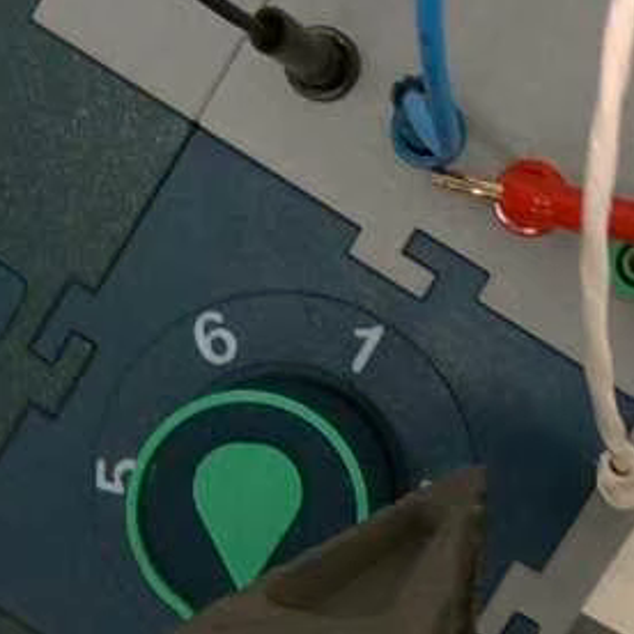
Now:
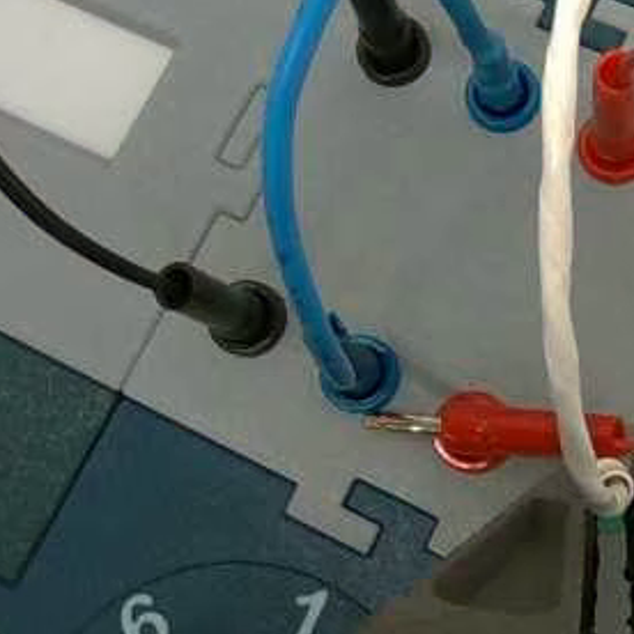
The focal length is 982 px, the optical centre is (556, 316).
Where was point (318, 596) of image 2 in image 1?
[374, 330]
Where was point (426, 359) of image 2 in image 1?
[491, 123]
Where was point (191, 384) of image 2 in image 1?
[264, 122]
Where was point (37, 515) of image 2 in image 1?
[117, 230]
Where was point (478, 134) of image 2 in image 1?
out of view
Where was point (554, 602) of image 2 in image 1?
on the gripper
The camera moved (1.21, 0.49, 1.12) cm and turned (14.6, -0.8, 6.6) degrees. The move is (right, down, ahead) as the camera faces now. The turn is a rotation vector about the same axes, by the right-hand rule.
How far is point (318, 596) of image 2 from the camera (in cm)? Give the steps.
In image 1: (374, 330)
Lens distortion: small
Corrected for the turn = (374, 330) rotated by (-14.6, 0.8, -6.6) degrees = (399, 607)
Disparity in x = 399 - 318 = 81 px
Pixels from centre = 399 - 556 = -157 px
Depth = (focal length · move right - pixels from centre · move ahead) / disparity = (982 · 1.21 - (-157) · 1.12) / 81 = (1188.22 - (-175.84)) / 81 = 1364.06 / 81 = 16.8 cm
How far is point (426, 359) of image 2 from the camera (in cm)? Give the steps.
In image 1: (491, 123)
Lens distortion: small
Corrected for the turn = (491, 123) rotated by (-14.6, 0.8, -6.6) degrees = (499, 383)
Disparity in x = 499 - 426 = 73 px
Pixels from centre = 499 - 556 = -57 px
Depth = (focal length · move right - pixels from centre · move ahead) / disparity = (982 · 1.21 - (-57) · 1.12) / 73 = (1188.22 - (-63.84)) / 73 = 1252.06 / 73 = 17.2 cm
